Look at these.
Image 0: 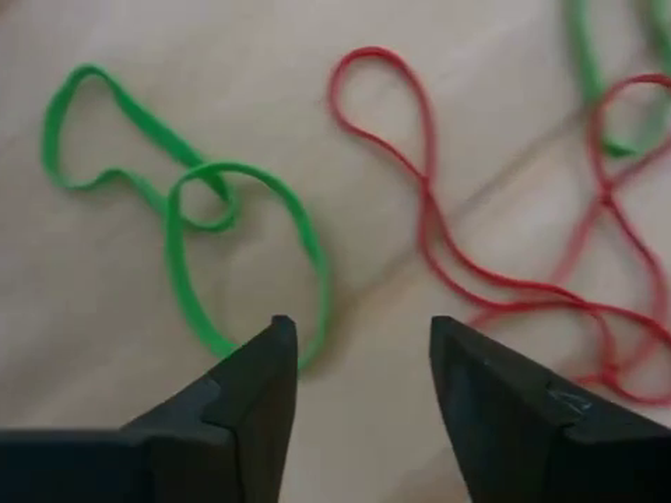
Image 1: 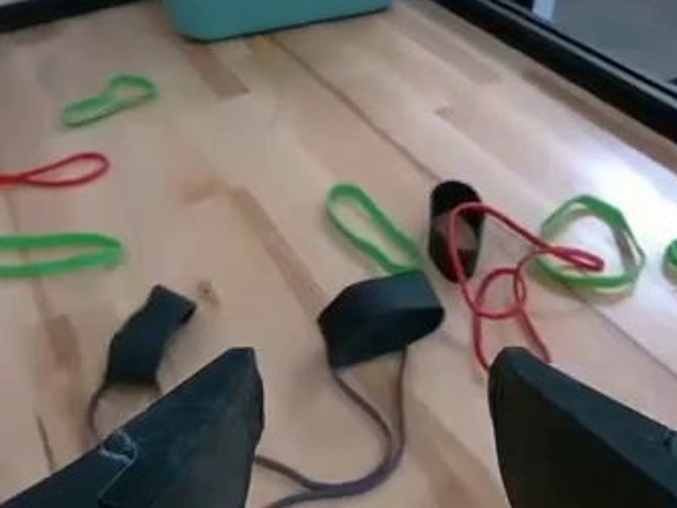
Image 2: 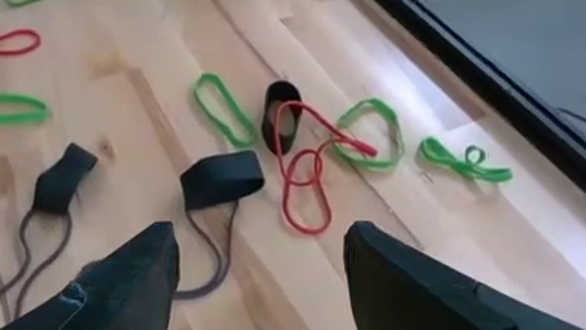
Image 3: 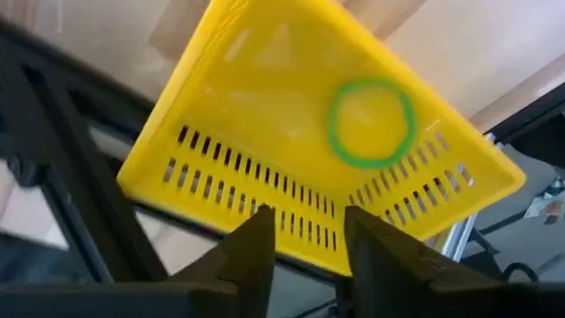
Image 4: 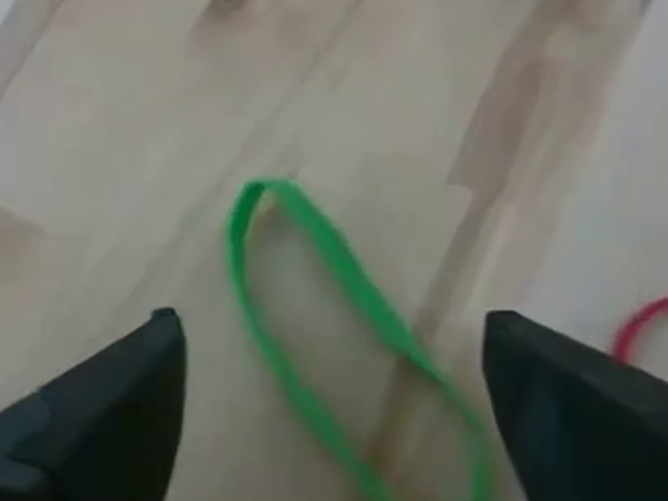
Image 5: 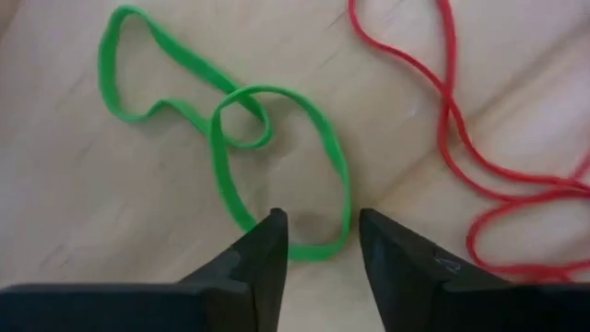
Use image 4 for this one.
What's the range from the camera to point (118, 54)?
13.8 cm.

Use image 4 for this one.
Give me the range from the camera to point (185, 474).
11.9 cm.

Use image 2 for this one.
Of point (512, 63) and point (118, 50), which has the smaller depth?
Point (118, 50).

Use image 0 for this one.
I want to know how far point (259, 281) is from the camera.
14.0 cm.

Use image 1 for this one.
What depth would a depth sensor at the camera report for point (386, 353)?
27.3 cm.

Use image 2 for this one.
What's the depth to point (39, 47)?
35.7 cm.

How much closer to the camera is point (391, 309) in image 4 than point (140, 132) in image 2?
19.7 cm.

